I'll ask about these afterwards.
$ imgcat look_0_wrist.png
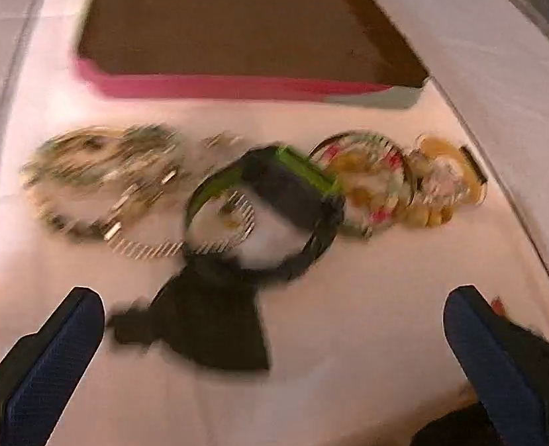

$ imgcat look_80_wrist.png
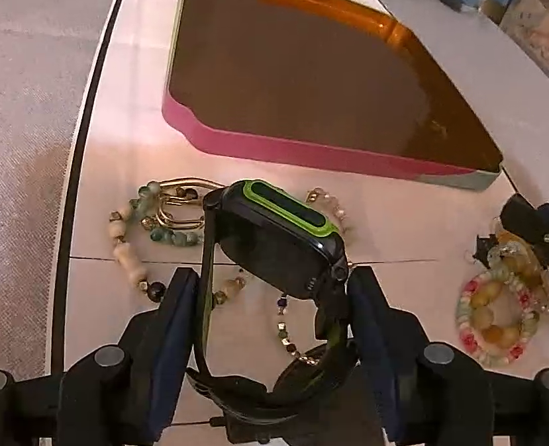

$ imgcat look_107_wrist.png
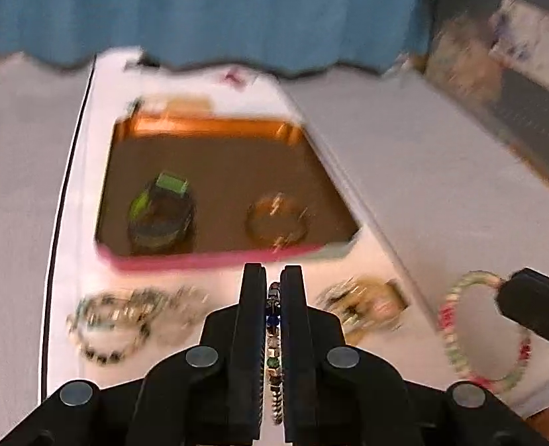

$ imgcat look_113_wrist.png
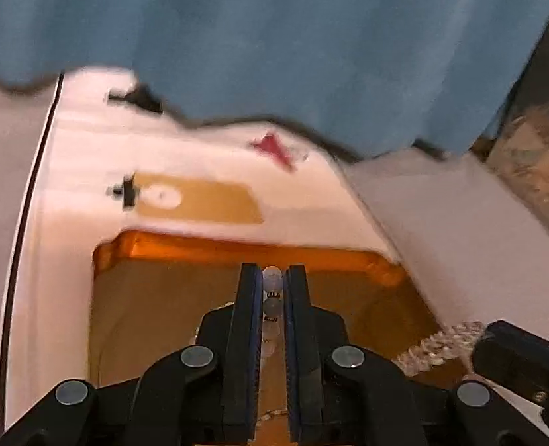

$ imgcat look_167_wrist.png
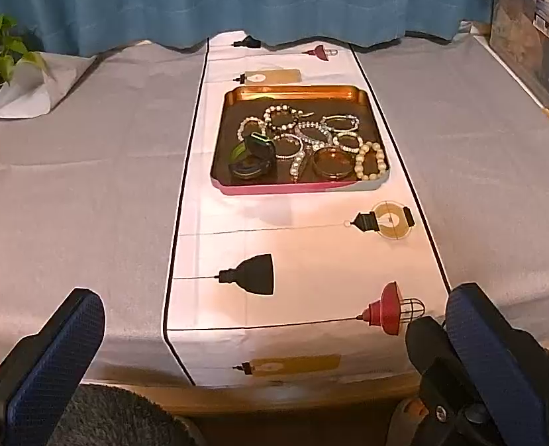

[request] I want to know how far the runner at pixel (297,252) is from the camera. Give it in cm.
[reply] Its depth is about 49.7 cm.
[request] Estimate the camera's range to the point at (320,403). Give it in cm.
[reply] Somewhere near 77.8 cm.
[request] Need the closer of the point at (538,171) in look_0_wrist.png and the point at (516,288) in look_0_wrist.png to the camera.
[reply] The point at (516,288) in look_0_wrist.png is closest.
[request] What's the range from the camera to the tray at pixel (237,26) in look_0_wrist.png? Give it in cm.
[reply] I'd estimate 28.8 cm.
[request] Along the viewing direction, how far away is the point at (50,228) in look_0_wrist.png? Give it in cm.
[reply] About 16.6 cm.
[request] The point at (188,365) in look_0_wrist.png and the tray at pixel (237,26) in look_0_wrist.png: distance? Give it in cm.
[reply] Roughly 24.8 cm in a straight line.
